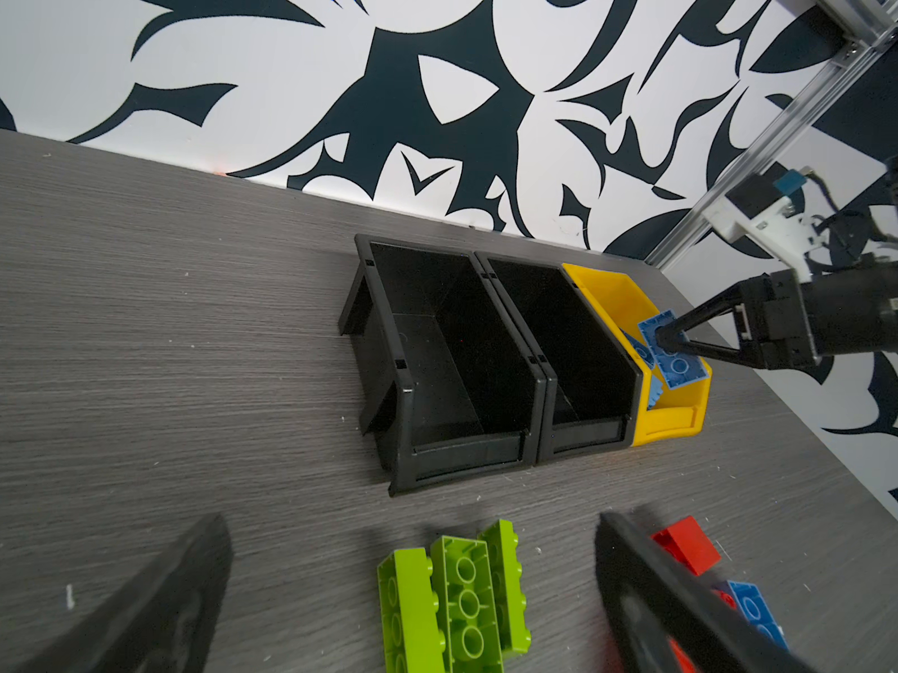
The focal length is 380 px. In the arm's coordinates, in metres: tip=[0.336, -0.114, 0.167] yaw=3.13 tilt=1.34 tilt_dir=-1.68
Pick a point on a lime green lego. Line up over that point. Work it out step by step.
Lime green lego: pixel (459, 579)
Going straight down, the gripper lands at: (295, 660)
Gap right in the image ≈ 0.083 m
Gap up in the image ≈ 0.035 m
Image right, in the arm's axes = (cos(yaw), sin(yaw)) = (cos(3.13), sin(3.13)) = (-1.000, 0.012)
Image up, in the arm's axes = (-sin(yaw), cos(yaw)) = (-0.012, -1.000)
Move = gap right * image right + gap up * image up = 0.083 * (-1.000, 0.012) + 0.035 * (-0.012, -1.000) = (-0.083, -0.034) m
Goal = tip + move = (0.336, -0.114) + (-0.083, -0.034) = (0.253, -0.148) m
Distance to move = sqrt((-0.083)^2 + (-0.034)^2) = 0.090 m
Lined up before the move (within 0.02 m)? 0.090 >= 0.02, so no
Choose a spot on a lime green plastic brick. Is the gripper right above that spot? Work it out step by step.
Lime green plastic brick: pixel (407, 598)
Going straight down, the gripper lands at: (295, 660)
Gap right in the image ≈ 0.048 m
Gap up in the image ≈ 0.022 m
Image right, in the arm's axes = (cos(yaw), sin(yaw)) = (cos(3.13), sin(3.13)) = (-1.000, 0.012)
Image up, in the arm's axes = (-sin(yaw), cos(yaw)) = (-0.012, -1.000)
Move = gap right * image right + gap up * image up = 0.048 * (-1.000, 0.012) + 0.022 * (-0.012, -1.000) = (-0.048, -0.021) m
Goal = tip + move = (0.336, -0.114) + (-0.048, -0.021) = (0.288, -0.135) m
Distance to move = sqrt((-0.048)^2 + (-0.021)^2) = 0.052 m
Lined up (within 0.02 m)? 0.052 >= 0.02, so no
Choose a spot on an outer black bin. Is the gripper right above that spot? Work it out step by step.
Outer black bin: pixel (452, 375)
Going straight down, the gripper lands at: (295, 660)
Gap right in the image ≈ 0.105 m
Gap up in the image ≈ 0.201 m
Image right, in the arm's axes = (cos(yaw), sin(yaw)) = (cos(3.13), sin(3.13)) = (-1.000, 0.012)
Image up, in the arm's axes = (-sin(yaw), cos(yaw)) = (-0.012, -1.000)
Move = gap right * image right + gap up * image up = 0.105 * (-1.000, 0.012) + 0.201 * (-0.012, -1.000) = (-0.107, -0.200) m
Goal = tip + move = (0.336, -0.114) + (-0.107, -0.200) = (0.229, -0.314) m
Distance to move = sqrt((-0.107)^2 + (-0.200)^2) = 0.227 m
Lined up (within 0.02 m)? 0.227 >= 0.02, so no
